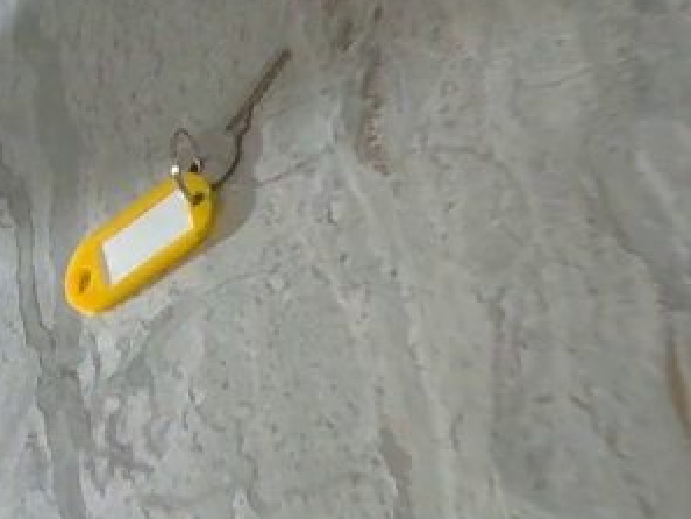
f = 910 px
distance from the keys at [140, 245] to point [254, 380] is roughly 53 millimeters
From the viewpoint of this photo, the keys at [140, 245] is 234 millimeters away.
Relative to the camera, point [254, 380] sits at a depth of 202 millimeters.
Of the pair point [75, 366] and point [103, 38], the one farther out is point [103, 38].
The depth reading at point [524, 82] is 193 millimeters.
